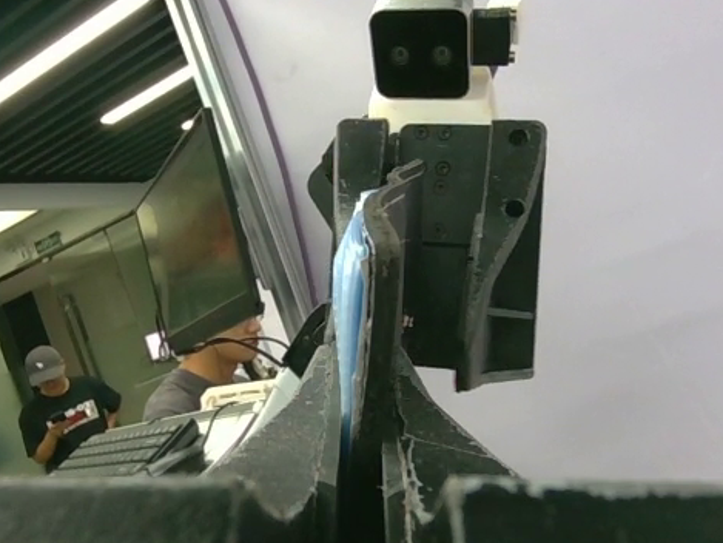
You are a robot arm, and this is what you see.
point <11, 164> camera depth: 411.8 cm
point <500, 289> range from camera: 26.2 cm
Euclidean distance point <116, 213> to point <500, 289>: 496.0 cm
point <625, 161> distance from lens: 62.3 cm
3D dist point <90, 269> to point <11, 164>: 105.0 cm
